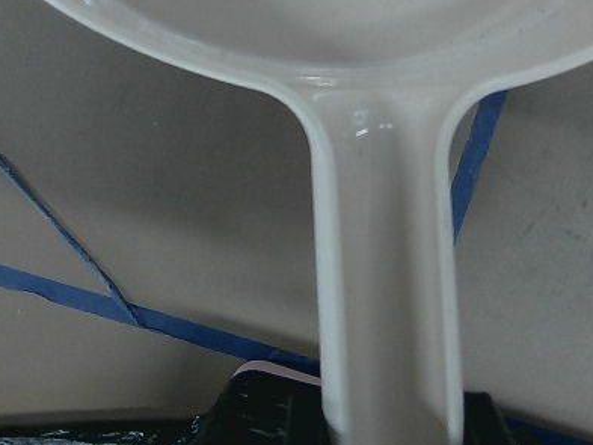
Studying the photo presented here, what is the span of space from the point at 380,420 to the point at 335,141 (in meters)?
0.062

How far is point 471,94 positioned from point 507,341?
0.601 feet

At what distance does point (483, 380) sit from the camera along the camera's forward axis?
1.043ft

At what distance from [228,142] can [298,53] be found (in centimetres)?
10.1

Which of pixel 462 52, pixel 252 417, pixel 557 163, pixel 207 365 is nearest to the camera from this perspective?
pixel 462 52

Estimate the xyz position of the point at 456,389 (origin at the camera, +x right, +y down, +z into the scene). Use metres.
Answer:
(0.033, 0.035, 0.145)

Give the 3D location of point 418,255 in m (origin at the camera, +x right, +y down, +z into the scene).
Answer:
(0.027, 0.007, 0.153)

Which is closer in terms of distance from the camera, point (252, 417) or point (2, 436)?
point (252, 417)

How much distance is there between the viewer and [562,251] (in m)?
0.305

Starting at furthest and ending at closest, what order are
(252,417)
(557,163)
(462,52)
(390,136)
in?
(557,163), (252,417), (462,52), (390,136)

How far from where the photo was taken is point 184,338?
12.72 inches

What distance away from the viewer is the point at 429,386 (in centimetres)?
14.8

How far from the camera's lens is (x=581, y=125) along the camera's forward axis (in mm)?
295

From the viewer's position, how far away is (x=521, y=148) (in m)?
0.298

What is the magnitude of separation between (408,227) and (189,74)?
0.176 m

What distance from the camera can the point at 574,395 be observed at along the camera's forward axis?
1.039 ft

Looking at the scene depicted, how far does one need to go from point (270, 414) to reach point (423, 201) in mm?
137

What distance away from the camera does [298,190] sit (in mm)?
308

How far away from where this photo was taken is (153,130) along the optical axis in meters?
0.307

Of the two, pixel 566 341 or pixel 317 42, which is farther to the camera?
pixel 566 341

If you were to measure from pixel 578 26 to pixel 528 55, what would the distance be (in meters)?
0.017

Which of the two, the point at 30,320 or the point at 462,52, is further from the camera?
the point at 30,320

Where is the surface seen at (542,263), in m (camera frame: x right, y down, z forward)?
(0.109, 0.018, 0.307)
